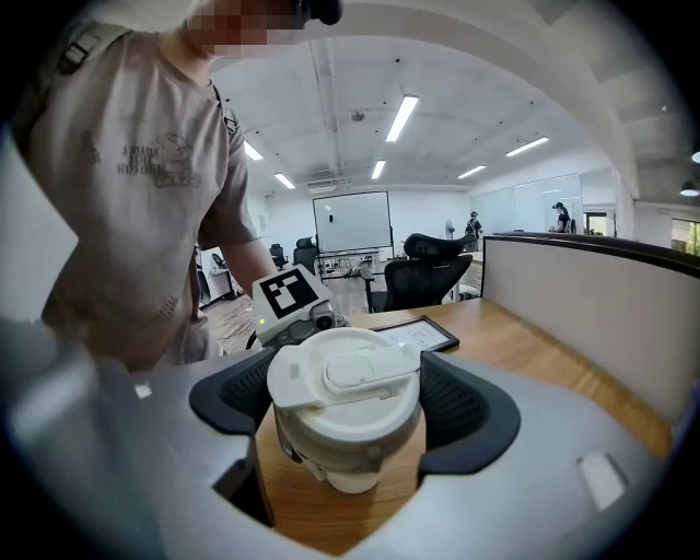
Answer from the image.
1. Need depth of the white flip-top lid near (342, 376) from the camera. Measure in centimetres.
About 7.2 cm
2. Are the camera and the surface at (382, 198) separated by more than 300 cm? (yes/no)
No
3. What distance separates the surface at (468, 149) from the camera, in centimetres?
About 350.7 cm
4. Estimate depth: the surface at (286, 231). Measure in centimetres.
About 545.0 cm
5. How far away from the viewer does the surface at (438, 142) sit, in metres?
About 3.459 m
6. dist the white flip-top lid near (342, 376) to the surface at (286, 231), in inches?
About 236.3 in
